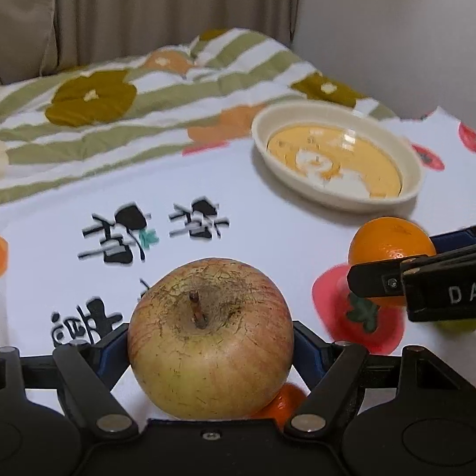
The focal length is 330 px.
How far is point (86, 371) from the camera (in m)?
0.083
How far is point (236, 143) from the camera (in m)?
0.370
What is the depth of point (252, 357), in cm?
10.7
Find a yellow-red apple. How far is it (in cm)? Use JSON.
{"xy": [210, 338], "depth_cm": 11.0}
